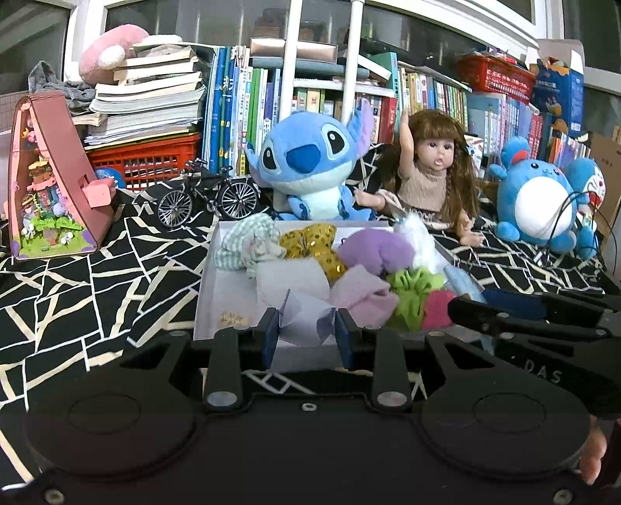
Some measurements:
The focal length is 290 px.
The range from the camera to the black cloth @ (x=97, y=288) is 276 mm.
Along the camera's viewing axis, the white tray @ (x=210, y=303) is 274 mm out.
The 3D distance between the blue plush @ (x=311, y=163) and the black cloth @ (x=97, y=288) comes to 324 mm.
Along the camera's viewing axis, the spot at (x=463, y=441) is 40 mm out.
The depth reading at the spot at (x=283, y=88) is 448 mm.
